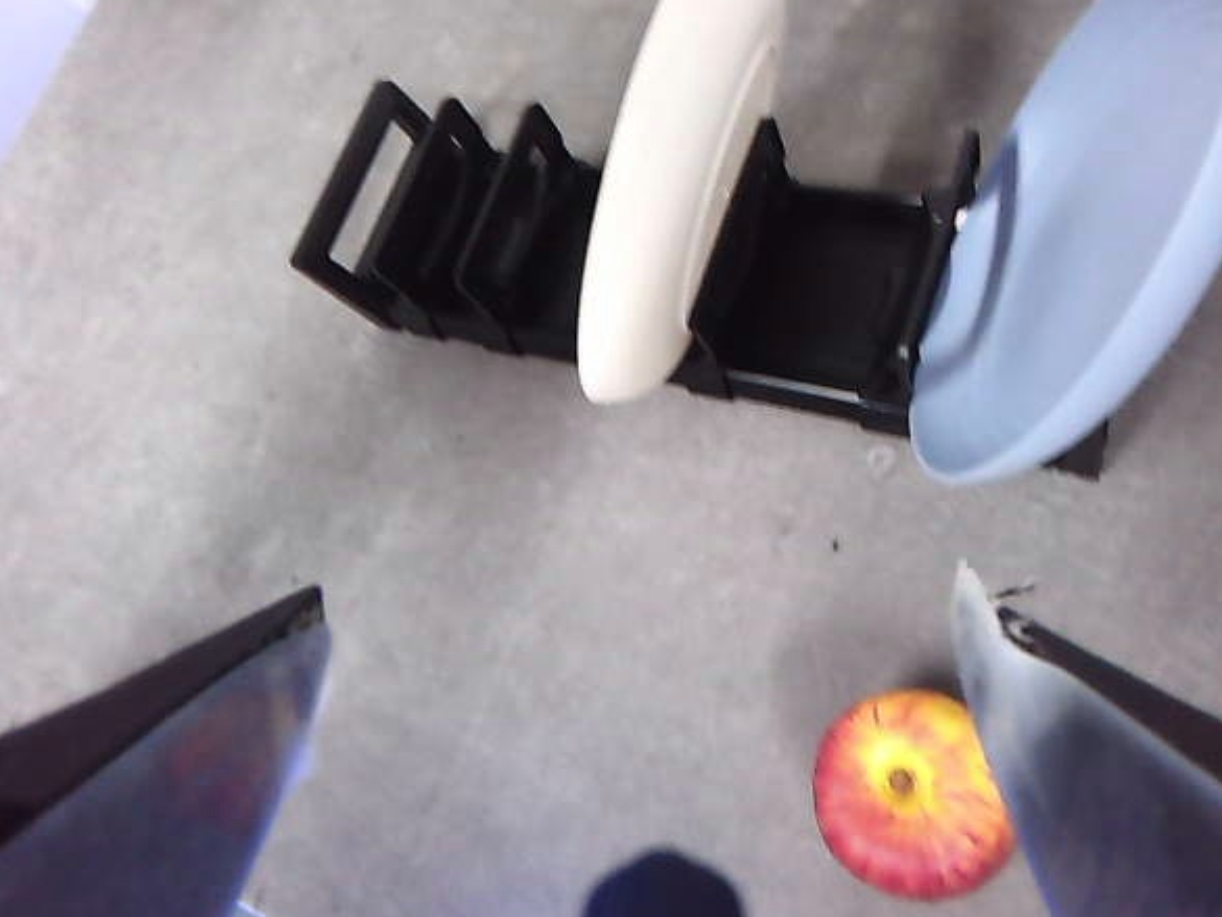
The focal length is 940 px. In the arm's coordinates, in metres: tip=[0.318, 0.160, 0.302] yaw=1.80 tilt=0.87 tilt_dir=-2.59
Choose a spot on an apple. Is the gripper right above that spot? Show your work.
Apple: at (909, 794)
Spot straight below the gripper: (873, 774)
Gap right in the image ~ 0.011 m
Gap up in the image ~ -0.007 m
Image right, in the arm's axes = (cos(yaw), sin(yaw)) = (cos(1.80), sin(1.80)) = (-0.227, 0.974)
Image up, in the arm's axes = (-sin(yaw), cos(yaw)) = (-0.974, -0.227)
Move = gap right * image right + gap up * image up = 0.011 * (-0.227, 0.974) + (-0.007) * (-0.974, -0.227) = (0.004, 0.012) m
New position = tip + move = (0.318, 0.160) + (0.004, 0.012) = (0.322, 0.172) m
Length of the move = sqrt(0.004**2 + 0.012**2) = 0.013 m
Lined up (within 0.02 m)? 0.013 < 0.02, so yes
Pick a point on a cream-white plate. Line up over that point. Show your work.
Cream-white plate: at (679, 166)
Spot straight below the gripper: (873, 774)
Gap right in the image ~ -0.030 m
Gap up in the image ~ 0.175 m
Image right, in the arm's axes = (cos(yaw), sin(yaw)) = (cos(1.80), sin(1.80)) = (-0.227, 0.974)
Image up, in the arm's axes = (-sin(yaw), cos(yaw)) = (-0.974, -0.227)
Move = gap right * image right + gap up * image up = -0.030 * (-0.227, 0.974) + 0.175 * (-0.974, -0.227) = (-0.164, -0.069) m
New position = tip + move = (0.318, 0.160) + (-0.164, -0.069) = (0.154, 0.091) m
Length of the move = sqrt((-0.164)**2 + (-0.069)**2) = 0.178 m
Lined up to begin with (within 0.02 m)? 0.178 >= 0.02, so no
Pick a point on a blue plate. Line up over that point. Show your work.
Blue plate: at (1103, 207)
Spot straight below the gripper: (873, 774)
Gap right in the image ~ 0.104 m
Gap up in the image ~ 0.190 m
Image right, in the arm's axes = (cos(yaw), sin(yaw)) = (cos(1.80), sin(1.80)) = (-0.227, 0.974)
Image up, in the arm's axes = (-sin(yaw), cos(yaw)) = (-0.974, -0.227)
Move = gap right * image right + gap up * image up = 0.104 * (-0.227, 0.974) + 0.190 * (-0.974, -0.227) = (-0.209, 0.058) m
New position = tip + move = (0.318, 0.160) + (-0.209, 0.058) = (0.109, 0.218) m
Length of the move = sqrt((-0.209)**2 + 0.058**2) = 0.217 m
Lined up to begin with (within 0.02 m)? 0.217 >= 0.02, so no
